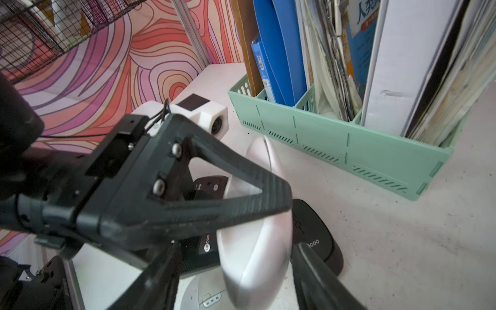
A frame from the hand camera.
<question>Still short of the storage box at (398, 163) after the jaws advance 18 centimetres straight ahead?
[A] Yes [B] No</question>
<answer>B</answer>
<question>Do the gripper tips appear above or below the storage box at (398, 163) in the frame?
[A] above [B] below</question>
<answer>B</answer>
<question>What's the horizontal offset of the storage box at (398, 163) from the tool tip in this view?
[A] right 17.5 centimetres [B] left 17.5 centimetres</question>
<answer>A</answer>
